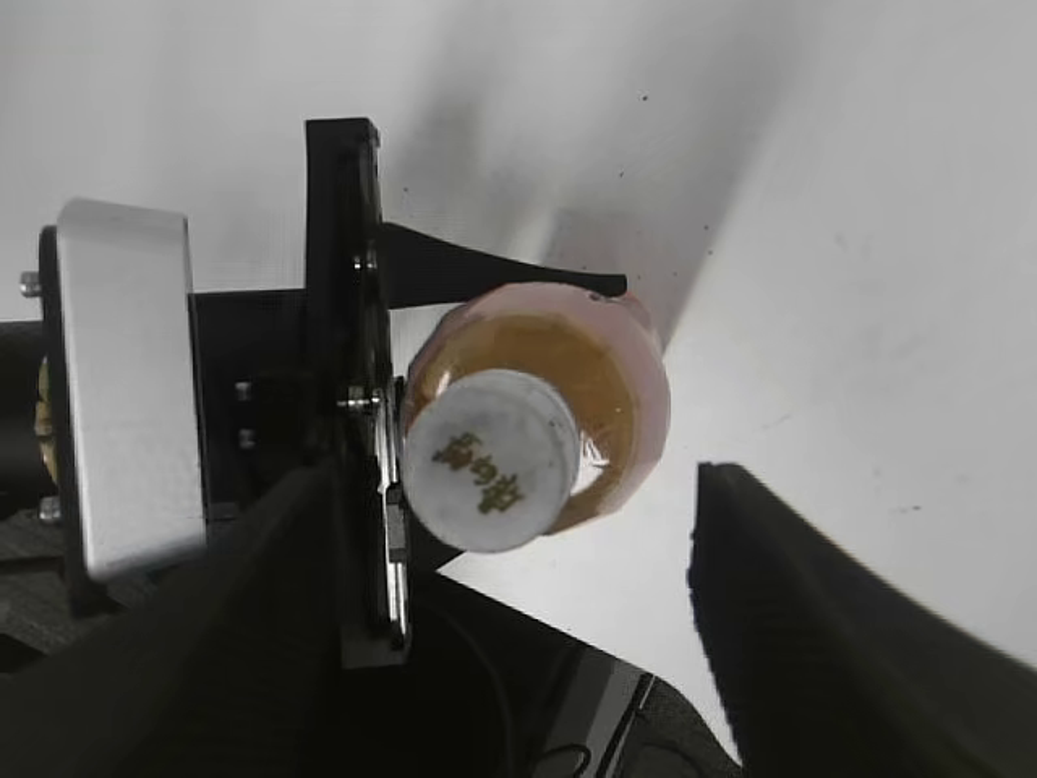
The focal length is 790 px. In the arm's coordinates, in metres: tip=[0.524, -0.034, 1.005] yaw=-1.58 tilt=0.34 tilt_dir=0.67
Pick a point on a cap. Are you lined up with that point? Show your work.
Cap: at (490, 462)
Spot straight below the gripper: (514, 526)
Gap right in the picture ≈ -0.004 m
Gap up in the picture ≈ 0.009 m
Picture right, in the arm's axes = (cos(yaw), sin(yaw)) = (cos(-1.58), sin(-1.58)) = (-0.009, -1.000)
Picture up, in the arm's axes = (-sin(yaw), cos(yaw)) = (1.000, -0.009)
Move = gap right * picture right + gap up * picture up = -0.004 * (-0.009, -1.000) + 0.009 * (1.000, -0.009) = (0.009, 0.004) m
Target = tip + move = (0.524, -0.034) + (0.009, 0.004) = (0.533, -0.030) m
Distance to move = sqrt(0.009^2 + 0.004^2) = 0.010 m
Lined up (within 0.02 m)? 0.010 < 0.02, so yes
